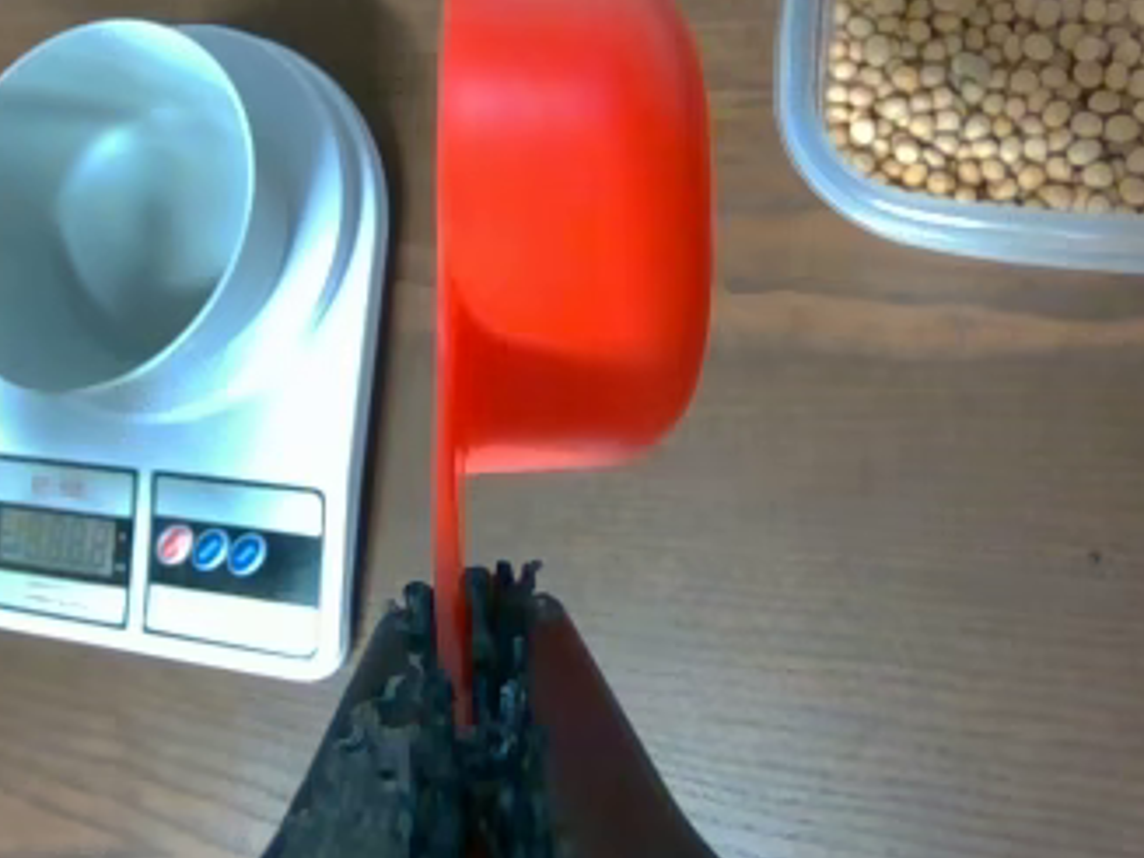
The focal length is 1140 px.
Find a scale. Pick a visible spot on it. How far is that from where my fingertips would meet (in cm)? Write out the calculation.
Where the fingertips would meet: at (437, 702), depth ≈ 9.5 cm
Scale: at (166, 481), depth ≈ 39.2 cm
Ahead = object depth − fingertip depth = 39.2 − 9.5 = 29.7 cm
Right of the fingertips ≈ -9.4 cm
Down from the fingertips ≈ 3.3 cm
Straight-line distance = √(ahead² + right² + down²) = √(29.7² + (-9.4)² + 3.3²) = 31.3 cm
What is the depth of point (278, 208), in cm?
35.4
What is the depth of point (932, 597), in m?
0.323
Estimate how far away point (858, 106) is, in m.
0.298
